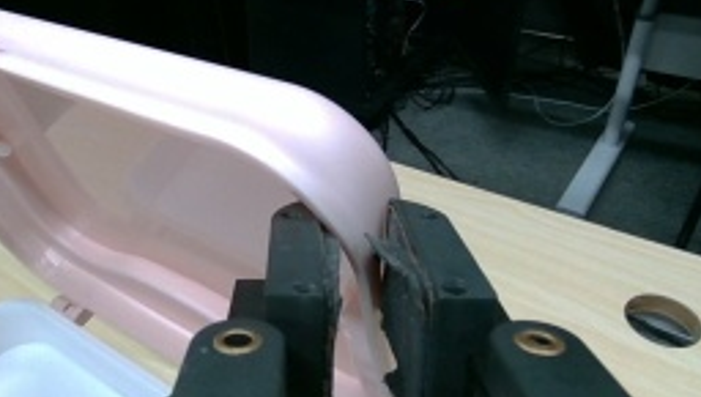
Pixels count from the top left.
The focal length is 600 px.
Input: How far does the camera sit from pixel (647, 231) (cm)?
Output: 149.4 cm
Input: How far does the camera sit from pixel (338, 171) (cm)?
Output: 10.4 cm
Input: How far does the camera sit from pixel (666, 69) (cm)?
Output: 158.2 cm
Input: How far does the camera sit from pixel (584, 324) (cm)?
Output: 43.3 cm
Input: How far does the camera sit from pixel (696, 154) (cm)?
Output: 174.9 cm
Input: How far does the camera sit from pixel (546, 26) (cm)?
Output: 215.1 cm
